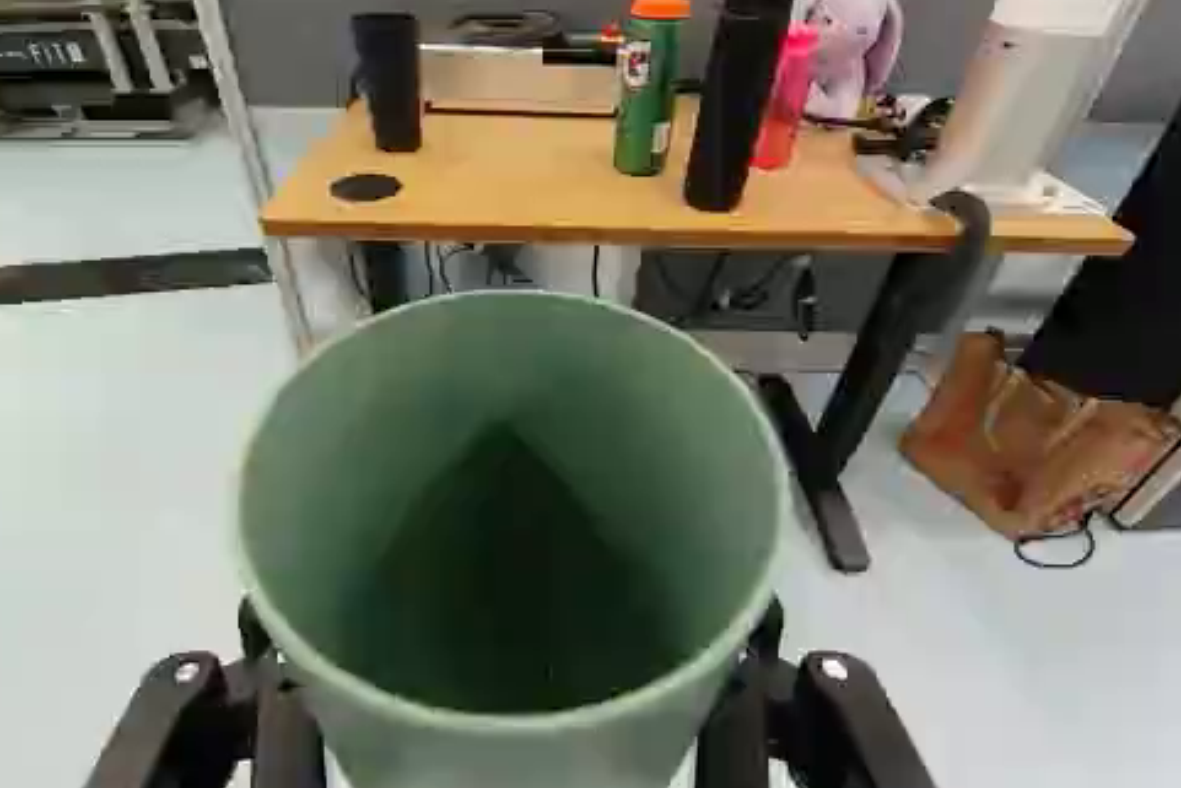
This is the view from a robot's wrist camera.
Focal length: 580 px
> In the picture, is moving to the black tumbler at (386, 35) from the centre a move away from or towards the right edge?
Away from
> Which way should the wrist shift in the image, left or right, to go from hovering above the green bottle at (649, 52) to hovering above the black tumbler at (386, 35)?
Left
> With only the camera's flash as light, would the green bottle at (649, 52) receive less flash light than the green cup at (519, 494)?
Yes
